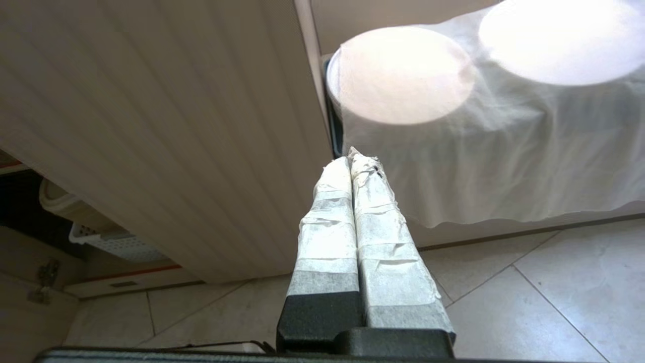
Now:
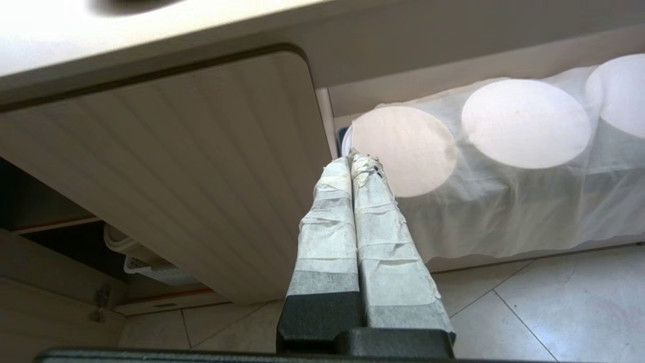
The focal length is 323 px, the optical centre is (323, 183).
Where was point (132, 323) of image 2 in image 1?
[90, 307]
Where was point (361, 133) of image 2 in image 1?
[352, 59]
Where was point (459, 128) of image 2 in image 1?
[477, 45]
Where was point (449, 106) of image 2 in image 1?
[464, 25]
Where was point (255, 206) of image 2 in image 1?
[200, 120]
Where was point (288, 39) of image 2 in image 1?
out of view
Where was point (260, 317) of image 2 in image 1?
[237, 299]
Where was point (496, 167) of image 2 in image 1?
[527, 87]
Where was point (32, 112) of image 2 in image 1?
out of view
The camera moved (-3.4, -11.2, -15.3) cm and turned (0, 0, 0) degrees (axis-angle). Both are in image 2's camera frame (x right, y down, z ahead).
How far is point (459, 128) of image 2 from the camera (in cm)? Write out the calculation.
Match in image 1: (477, 45)
Lens distortion: small
With the camera's turn undone = (477, 45) rotated by (0, 0, 0) degrees = (477, 45)
Disparity in y = 45 - 128 = -83 px
Pixels from centre = 45 - 183 = -138 px
Depth = (focal length * move down - pixels from centre * move ahead) / disparity = (323 * (-11.2) - (-138) * (-15.3)) / (-83) = (-3617.6 - 2111.4) / (-83) = -5729 / (-83) = 69.0 cm
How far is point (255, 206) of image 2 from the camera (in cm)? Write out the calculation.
Match in image 1: (200, 120)
Lens distortion: small
With the camera's turn undone = (200, 120) rotated by (0, 0, 0) degrees = (200, 120)
Disparity in y = 120 - 206 = -86 px
Pixels from centre = 120 - 183 = -63 px
Depth = (focal length * move down - pixels from centre * move ahead) / disparity = (323 * (-11.2) - (-63) * (-15.3)) / (-86) = (-3617.6 - 963.9) / (-86) = -4581.5 / (-86) = 53.3 cm
